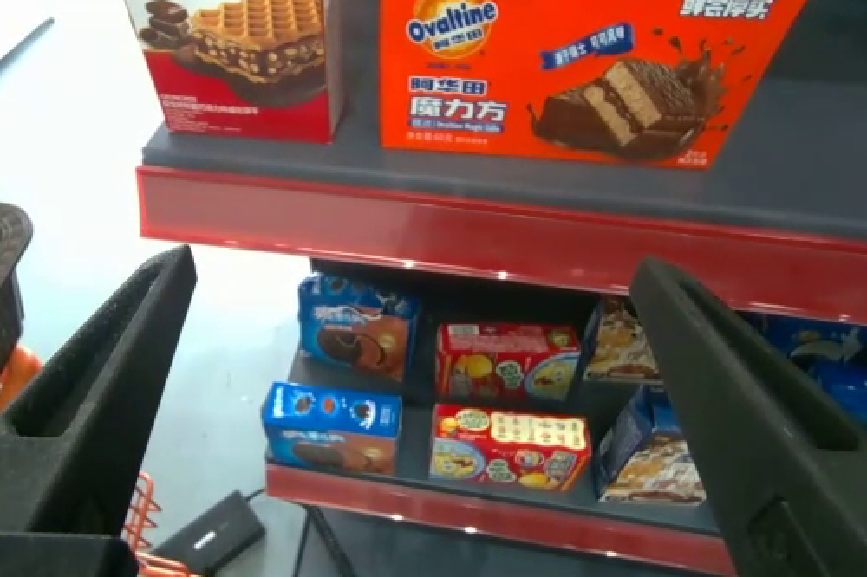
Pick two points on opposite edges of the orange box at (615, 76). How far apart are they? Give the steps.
Physical span: about 17.3 cm
Edges: (382, 76), (762, 76)
Span in the image = 762 - 382 = 380 px
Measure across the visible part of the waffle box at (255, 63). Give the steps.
Physical span: about 10.0 cm
Edges: (148, 63), (338, 63)
Span in the image = 338 - 148 = 190 px
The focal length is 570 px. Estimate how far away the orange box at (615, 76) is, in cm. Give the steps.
Depth = focal length * physical span / span in the image = 570 * 17.3 / 380 = 25.9 cm
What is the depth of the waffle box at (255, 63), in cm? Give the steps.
Depth = focal length * physical span / span in the image = 570 * 10.0 / 190 = 30.0 cm
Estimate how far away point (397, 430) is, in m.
0.563
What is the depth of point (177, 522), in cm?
116.4
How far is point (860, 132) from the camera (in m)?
0.318
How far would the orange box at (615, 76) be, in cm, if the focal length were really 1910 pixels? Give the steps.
Depth = focal length * physical span / span in the image = 1910 * 17.3 / 380 = 87.0 cm
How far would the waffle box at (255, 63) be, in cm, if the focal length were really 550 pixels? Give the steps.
Depth = focal length * physical span / span in the image = 550 * 10.0 / 190 = 28.9 cm
